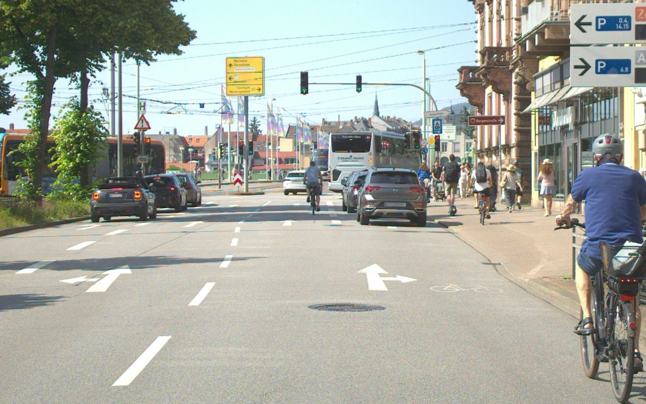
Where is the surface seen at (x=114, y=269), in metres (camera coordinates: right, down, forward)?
(-3.08, 0.99, 21.31)

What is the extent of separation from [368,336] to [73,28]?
3432 cm

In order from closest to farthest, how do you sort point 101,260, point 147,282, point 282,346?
point 282,346 → point 147,282 → point 101,260

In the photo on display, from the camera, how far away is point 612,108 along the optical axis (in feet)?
127

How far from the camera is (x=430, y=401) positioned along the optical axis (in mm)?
9311

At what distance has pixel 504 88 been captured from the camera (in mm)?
61078

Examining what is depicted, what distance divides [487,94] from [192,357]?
58.5 m

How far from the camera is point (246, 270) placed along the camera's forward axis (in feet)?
68.5

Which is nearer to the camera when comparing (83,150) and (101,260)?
(101,260)

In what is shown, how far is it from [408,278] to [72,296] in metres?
4.95

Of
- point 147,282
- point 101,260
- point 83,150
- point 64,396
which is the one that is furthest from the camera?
point 83,150

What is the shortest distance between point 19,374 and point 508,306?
6.95 m

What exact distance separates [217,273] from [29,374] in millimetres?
9496

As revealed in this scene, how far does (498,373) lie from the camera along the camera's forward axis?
10792 millimetres

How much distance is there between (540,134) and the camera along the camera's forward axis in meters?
57.4

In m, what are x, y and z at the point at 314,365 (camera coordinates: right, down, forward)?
(-0.06, 1.22, 10.87)

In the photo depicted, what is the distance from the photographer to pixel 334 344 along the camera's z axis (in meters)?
12.2

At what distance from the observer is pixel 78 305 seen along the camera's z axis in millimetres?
16090

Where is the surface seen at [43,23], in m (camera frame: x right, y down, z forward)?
(-9.28, -5.88, 47.90)

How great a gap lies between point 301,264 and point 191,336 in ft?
31.0

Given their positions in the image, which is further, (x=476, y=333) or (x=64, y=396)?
(x=476, y=333)

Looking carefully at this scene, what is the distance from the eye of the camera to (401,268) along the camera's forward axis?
21974 millimetres

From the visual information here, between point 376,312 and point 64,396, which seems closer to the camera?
point 64,396
